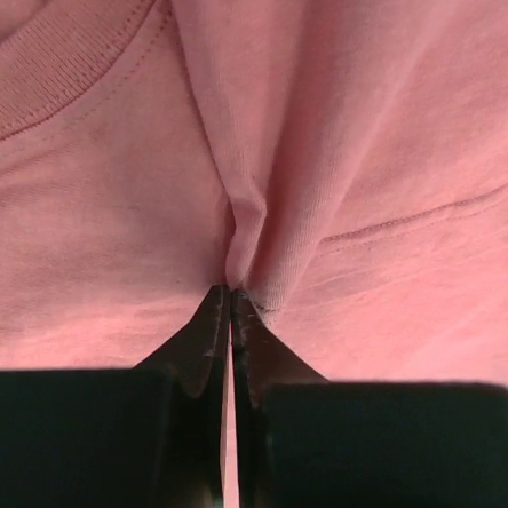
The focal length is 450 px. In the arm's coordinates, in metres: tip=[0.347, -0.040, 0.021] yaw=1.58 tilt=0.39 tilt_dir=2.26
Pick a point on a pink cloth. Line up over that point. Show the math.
Pink cloth: at (362, 144)
Where the gripper would land: (226, 286)
Gap right in the picture ≈ 0.037 m
Gap up in the picture ≈ 0.051 m
Picture right, in the arm's axes = (cos(yaw), sin(yaw)) = (cos(1.58), sin(1.58)) = (-0.009, 1.000)
Picture up, in the arm's axes = (-sin(yaw), cos(yaw)) = (-1.000, -0.009)
Move = gap right × picture right + gap up × picture up = 0.037 × (-0.009, 1.000) + 0.051 × (-1.000, -0.009) = (-0.051, 0.037) m
Goal = tip + move = (0.347, -0.040) + (-0.051, 0.037) = (0.296, -0.003) m
Distance to move = √((-0.051)² + 0.037²) = 0.063 m
Lined up before the move (within 0.02 m)? 0.063 ≥ 0.02, so no
